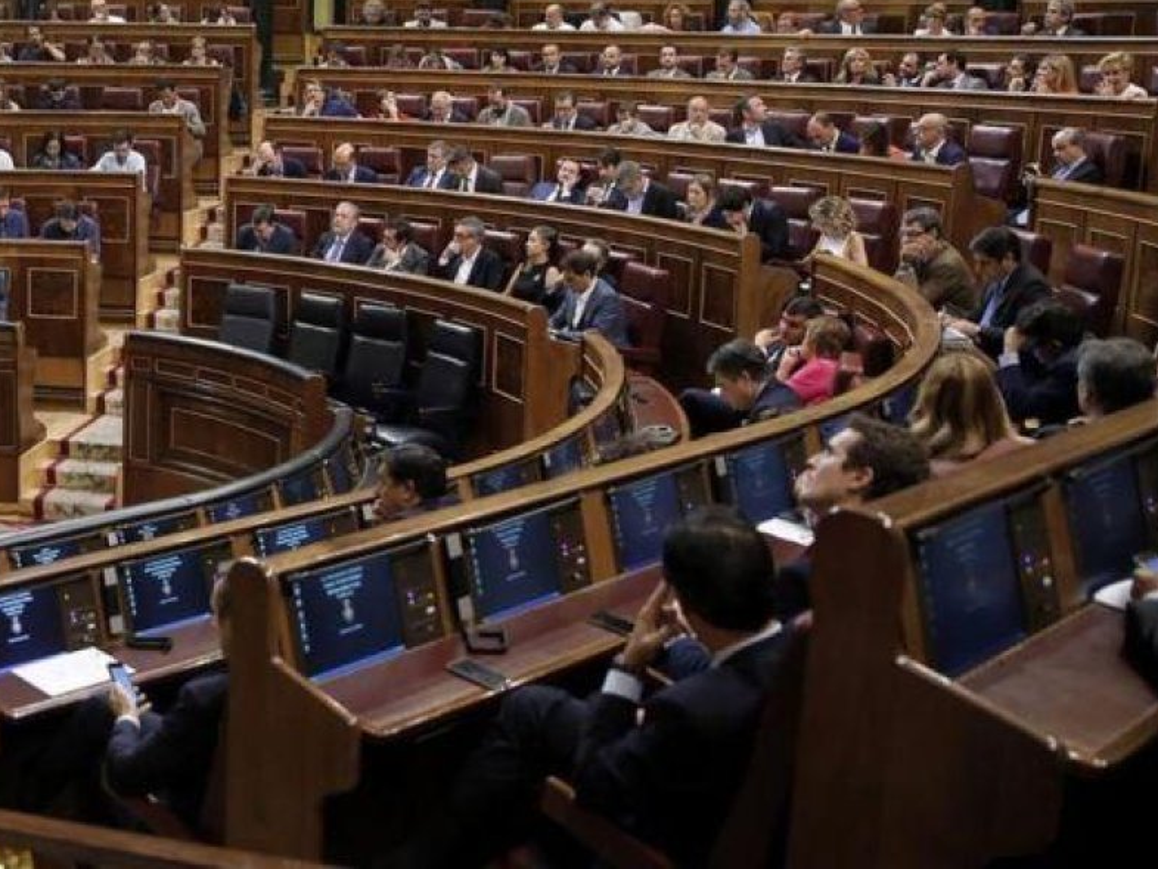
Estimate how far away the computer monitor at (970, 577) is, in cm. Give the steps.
Edge pixels: (958, 515), (982, 662)
True size ≈ 22.7 cm
Size in pixels = √((982 - 958)² + (662 - 515)²) = 149 px
Focal length ≈ 1680 px
Depth = focal length · true size / size in pixels = 1680 · 22.7 / 149 = 255.9 cm
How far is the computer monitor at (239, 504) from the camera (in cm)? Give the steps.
Edge pixels: (206, 514), (272, 499)
True size ≈ 22.0 cm
Size in pixels = √((272 - 206)² + (514 - 499)²) = 68 px
Depth = focal length · true size / size in pixels = 1680 · 22.0 / 68 = 543.5 cm
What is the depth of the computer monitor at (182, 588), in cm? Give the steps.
Edge pixels: (119, 581), (230, 559)
True size ≈ 27.6 cm
Size in pixels = √((230 - 119)² + (581 - 559)²) = 113 px
Depth = focal length · true size / size in pixels = 1680 · 27.6 / 113 = 410.3 cm
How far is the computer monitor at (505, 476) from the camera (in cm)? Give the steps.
Edge pixels: (472, 485), (539, 468)
True size ≈ 19.9 cm
Size in pixels = √((539 - 472)² + (485 - 468)²) = 69 px
Depth = focal length · true size / size in pixels = 1680 · 19.9 / 69 = 484.5 cm
